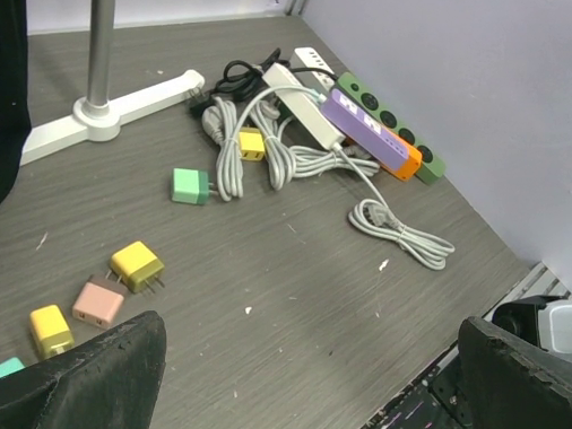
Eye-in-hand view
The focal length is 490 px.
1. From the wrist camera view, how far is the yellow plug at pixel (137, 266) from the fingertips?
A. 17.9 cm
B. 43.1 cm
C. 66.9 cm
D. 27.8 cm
B
